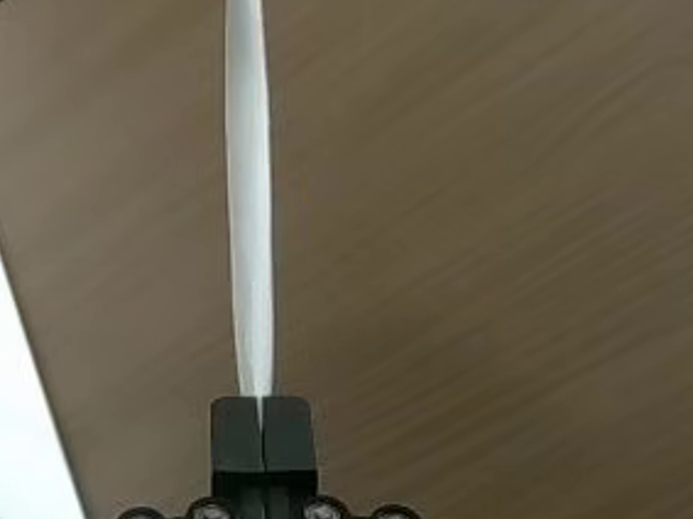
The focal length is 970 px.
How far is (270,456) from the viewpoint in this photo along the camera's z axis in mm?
163

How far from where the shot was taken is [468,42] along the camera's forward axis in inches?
20.98

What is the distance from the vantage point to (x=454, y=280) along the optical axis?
1.594ft

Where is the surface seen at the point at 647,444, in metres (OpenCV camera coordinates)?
(0.125, 0.078, 0.428)

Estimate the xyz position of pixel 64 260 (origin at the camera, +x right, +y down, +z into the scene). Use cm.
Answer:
(-17.9, 0.1, 59.3)

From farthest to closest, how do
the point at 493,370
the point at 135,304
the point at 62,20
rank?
the point at 62,20 → the point at 135,304 → the point at 493,370

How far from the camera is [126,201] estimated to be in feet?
1.93

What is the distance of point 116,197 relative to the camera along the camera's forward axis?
0.59 meters

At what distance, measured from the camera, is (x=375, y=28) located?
560mm

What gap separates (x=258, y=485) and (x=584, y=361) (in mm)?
312

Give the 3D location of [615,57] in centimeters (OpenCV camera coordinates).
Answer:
(12.9, -9.9, 49.7)

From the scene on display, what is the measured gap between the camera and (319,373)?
497 millimetres

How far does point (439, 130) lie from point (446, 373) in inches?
5.14

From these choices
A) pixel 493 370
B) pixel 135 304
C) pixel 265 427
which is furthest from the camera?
pixel 135 304

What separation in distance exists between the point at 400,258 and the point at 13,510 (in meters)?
0.23

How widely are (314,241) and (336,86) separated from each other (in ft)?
0.31

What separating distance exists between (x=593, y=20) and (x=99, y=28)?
330 mm

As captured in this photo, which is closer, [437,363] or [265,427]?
[265,427]

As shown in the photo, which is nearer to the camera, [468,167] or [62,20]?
[468,167]

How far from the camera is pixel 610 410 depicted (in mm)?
438

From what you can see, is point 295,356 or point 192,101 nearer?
point 295,356

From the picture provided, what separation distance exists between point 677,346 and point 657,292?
0.03 metres

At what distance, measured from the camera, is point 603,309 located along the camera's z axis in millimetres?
454
